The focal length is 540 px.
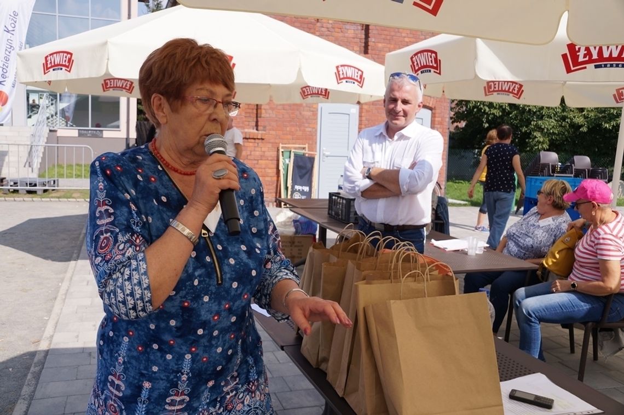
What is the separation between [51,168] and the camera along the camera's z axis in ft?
59.5

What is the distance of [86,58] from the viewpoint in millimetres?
6207

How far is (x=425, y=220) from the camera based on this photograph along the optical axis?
12.9 ft

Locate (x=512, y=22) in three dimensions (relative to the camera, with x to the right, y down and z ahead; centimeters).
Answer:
(98, -91, 263)

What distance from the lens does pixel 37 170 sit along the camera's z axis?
56.1 feet

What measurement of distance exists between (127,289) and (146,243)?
0.20 meters

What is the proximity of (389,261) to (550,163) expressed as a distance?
13.5 metres

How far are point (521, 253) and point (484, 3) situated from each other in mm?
3116

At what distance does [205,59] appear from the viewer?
1.56m

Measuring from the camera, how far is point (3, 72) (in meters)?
11.1

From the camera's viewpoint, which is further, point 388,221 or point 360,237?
point 388,221

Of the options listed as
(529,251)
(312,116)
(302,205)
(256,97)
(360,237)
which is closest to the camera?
(360,237)

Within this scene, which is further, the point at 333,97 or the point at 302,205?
the point at 333,97

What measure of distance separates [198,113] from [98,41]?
527 cm

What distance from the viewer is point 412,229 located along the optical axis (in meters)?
3.92

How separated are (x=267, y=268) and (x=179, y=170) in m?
0.47

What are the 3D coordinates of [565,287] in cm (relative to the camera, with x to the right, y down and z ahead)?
(193, 61, 409)

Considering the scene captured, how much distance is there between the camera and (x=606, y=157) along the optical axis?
26109mm

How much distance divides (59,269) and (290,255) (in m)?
3.12

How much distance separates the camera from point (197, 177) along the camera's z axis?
1336mm

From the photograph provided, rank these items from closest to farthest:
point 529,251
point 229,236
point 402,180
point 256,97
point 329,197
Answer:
point 229,236 < point 402,180 < point 529,251 < point 329,197 < point 256,97

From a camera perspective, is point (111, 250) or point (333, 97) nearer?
point (111, 250)

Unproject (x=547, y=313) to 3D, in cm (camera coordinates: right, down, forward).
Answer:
(175, 79, 398)
